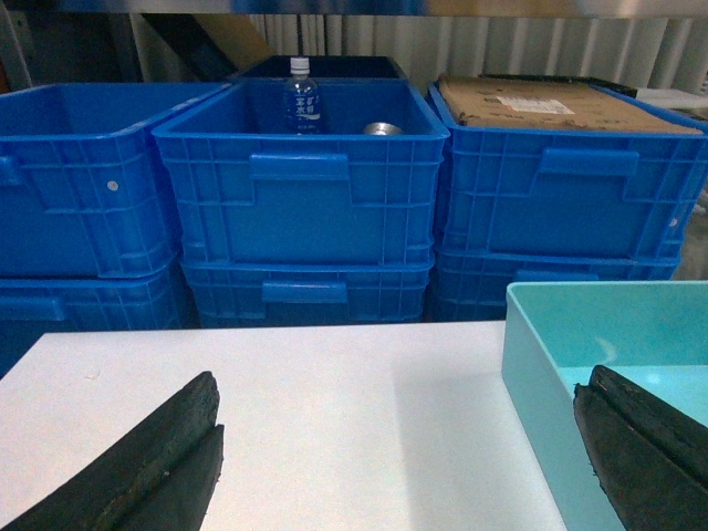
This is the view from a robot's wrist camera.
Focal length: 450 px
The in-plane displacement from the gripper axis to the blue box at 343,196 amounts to 29 millimeters to the left and 104 millimeters down.
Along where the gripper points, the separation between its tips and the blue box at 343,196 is 395 millimeters.
